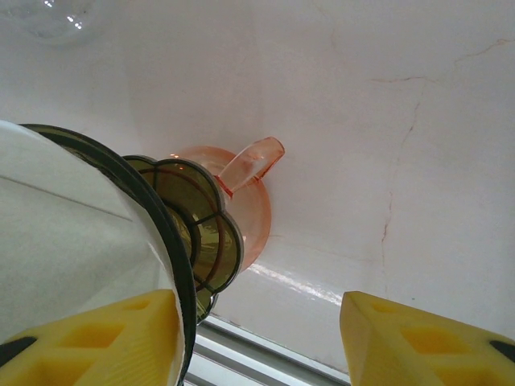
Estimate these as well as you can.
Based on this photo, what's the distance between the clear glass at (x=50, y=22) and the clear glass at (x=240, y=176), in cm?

Approx. 23.3cm.

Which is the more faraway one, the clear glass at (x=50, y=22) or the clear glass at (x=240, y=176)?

The clear glass at (x=50, y=22).

